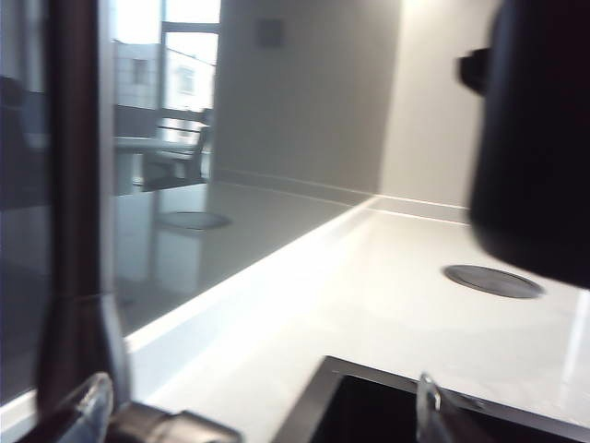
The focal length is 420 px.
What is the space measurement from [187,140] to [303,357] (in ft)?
0.791

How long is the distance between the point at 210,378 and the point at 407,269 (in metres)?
0.497

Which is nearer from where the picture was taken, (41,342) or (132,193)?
(41,342)

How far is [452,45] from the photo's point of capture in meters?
1.108

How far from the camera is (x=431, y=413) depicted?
0.278 ft

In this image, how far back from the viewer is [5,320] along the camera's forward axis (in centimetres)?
23.4

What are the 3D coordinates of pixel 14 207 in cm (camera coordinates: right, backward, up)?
(-15.8, -23.0, 0.8)

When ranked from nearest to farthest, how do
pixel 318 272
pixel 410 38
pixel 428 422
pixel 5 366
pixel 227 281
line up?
pixel 428 422, pixel 5 366, pixel 227 281, pixel 318 272, pixel 410 38

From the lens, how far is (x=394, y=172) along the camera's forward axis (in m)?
1.229

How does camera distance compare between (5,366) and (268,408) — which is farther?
(268,408)

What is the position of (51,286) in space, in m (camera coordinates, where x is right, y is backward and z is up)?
(-0.104, -0.174, -0.026)

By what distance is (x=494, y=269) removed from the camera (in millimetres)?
842

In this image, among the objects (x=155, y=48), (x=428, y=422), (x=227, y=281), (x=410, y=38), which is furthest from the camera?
(x=410, y=38)

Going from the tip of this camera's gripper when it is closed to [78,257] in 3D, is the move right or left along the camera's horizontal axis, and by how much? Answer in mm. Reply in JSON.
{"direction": "left", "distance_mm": 81}

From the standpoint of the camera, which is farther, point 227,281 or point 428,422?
point 227,281

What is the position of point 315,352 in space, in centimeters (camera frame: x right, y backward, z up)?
(1.4, -44.1, -13.6)

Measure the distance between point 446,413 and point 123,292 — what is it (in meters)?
0.298

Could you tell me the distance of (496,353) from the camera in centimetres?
48.7

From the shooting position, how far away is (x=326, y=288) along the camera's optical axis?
63.6 centimetres

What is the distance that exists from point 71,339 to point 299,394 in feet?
0.754

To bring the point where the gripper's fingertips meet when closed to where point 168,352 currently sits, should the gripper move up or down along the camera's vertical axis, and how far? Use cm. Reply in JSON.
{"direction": "down", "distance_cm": 7.5}

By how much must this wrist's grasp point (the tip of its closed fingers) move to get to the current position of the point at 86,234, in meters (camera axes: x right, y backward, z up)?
(-0.078, -0.074, 0.033)

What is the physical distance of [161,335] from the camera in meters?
0.355

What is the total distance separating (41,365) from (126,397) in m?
0.039

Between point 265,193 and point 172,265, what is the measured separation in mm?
191

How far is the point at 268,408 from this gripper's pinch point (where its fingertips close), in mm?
274

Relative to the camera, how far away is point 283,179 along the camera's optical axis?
585 mm
